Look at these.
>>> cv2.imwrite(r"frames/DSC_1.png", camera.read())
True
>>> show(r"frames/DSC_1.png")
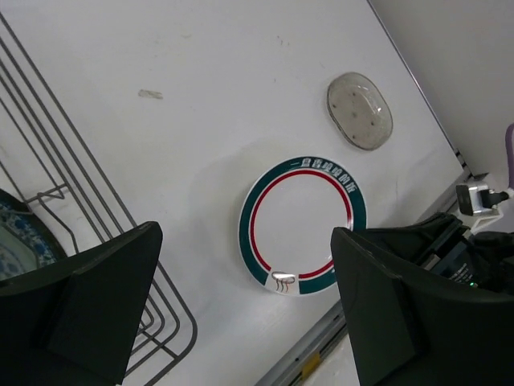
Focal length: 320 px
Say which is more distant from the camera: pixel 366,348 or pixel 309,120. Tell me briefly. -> I'd go with pixel 309,120.
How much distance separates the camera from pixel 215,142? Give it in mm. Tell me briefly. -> About 440 mm from the camera.
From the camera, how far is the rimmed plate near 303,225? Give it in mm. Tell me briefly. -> About 465 mm from the camera.
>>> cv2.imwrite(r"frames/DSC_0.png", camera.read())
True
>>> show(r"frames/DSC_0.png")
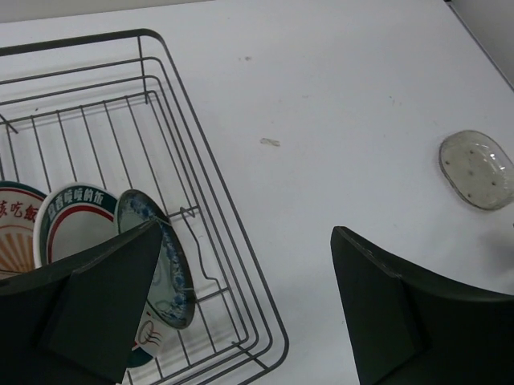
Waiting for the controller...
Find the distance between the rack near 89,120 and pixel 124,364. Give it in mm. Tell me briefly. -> approx 415 mm
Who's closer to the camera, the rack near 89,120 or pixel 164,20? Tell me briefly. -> The nearer one is the rack near 89,120.
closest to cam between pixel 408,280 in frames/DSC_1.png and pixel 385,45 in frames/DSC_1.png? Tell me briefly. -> Pixel 408,280 in frames/DSC_1.png.
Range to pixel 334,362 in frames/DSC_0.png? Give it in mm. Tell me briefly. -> Depth: 392 mm.
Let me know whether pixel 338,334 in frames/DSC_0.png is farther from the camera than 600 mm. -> No
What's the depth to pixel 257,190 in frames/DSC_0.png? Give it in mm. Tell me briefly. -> That's 457 mm.
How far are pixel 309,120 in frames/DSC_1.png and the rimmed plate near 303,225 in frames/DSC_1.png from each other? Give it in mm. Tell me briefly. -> approx 180 mm
